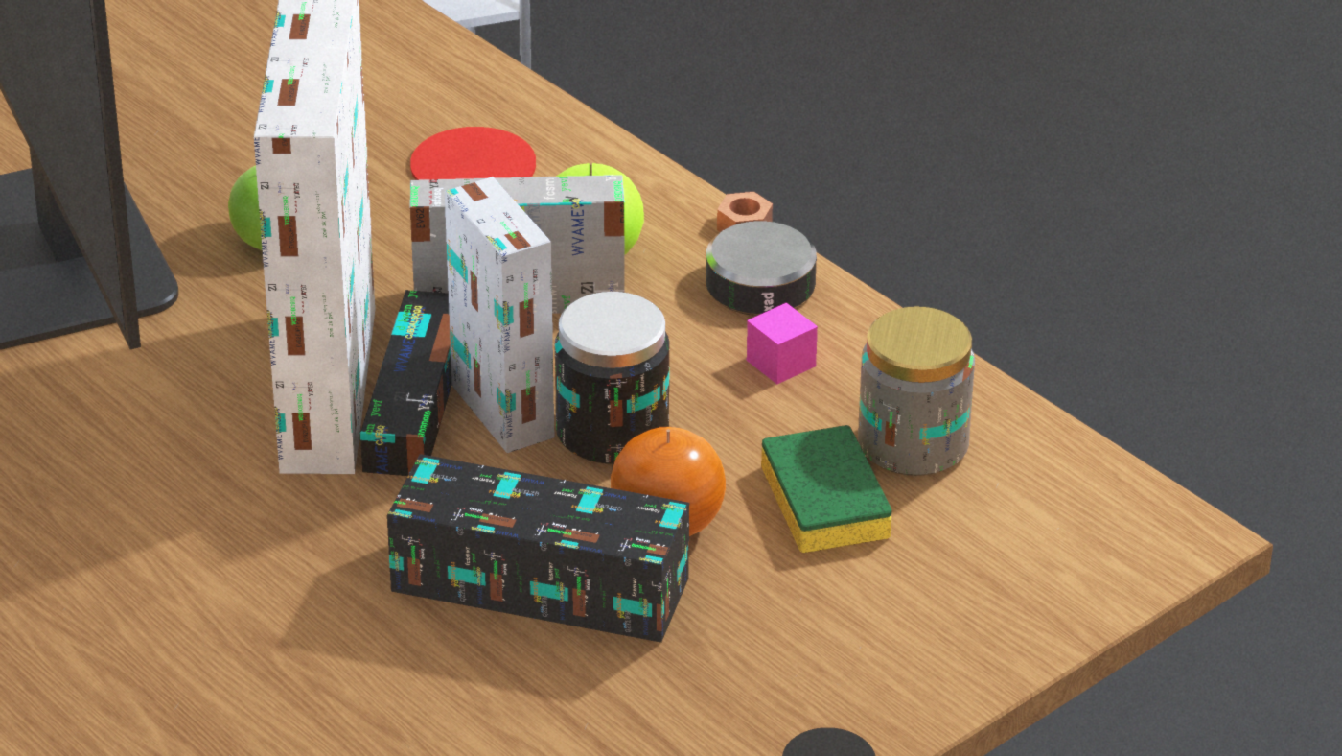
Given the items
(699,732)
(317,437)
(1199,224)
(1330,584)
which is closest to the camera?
(699,732)

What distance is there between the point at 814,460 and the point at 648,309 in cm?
16.2

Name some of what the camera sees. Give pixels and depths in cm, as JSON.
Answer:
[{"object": "box", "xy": [315, 233], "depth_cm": 247.2}, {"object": "jar", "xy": [915, 390], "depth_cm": 255.1}]

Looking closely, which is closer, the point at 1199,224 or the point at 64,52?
the point at 64,52

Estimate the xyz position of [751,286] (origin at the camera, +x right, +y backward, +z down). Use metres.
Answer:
(0.061, -2.737, -0.070)

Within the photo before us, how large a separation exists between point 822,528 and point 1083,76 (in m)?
1.820

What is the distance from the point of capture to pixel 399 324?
2.683 m

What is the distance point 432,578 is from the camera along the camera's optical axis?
8.132ft

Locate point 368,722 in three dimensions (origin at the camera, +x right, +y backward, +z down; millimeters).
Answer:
(-201, -2392, 229)

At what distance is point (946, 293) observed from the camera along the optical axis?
12.773ft

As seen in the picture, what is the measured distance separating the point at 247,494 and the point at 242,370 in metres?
0.148

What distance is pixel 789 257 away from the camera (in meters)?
2.759

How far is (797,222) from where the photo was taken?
3.999 metres

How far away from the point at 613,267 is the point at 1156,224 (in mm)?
1394

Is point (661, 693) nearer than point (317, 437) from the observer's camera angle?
Yes

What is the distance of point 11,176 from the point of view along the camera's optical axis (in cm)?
288.6

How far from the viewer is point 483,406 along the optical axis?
2636 millimetres

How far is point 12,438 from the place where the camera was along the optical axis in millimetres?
2632
